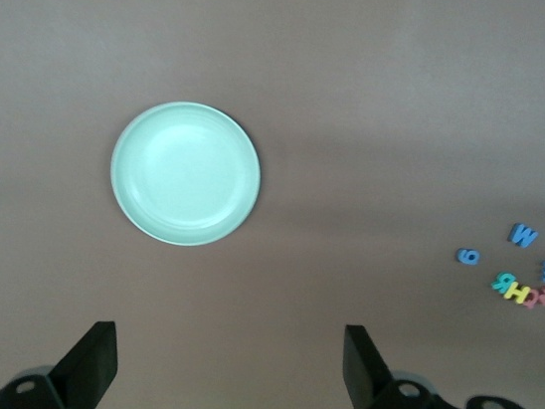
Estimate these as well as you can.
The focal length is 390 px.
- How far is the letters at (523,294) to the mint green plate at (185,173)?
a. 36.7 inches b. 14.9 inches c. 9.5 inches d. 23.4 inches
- d. 23.4 inches
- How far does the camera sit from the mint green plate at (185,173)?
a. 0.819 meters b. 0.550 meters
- b. 0.550 meters
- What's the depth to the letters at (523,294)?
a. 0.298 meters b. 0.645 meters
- b. 0.645 meters
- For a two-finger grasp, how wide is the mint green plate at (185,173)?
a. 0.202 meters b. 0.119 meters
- a. 0.202 meters
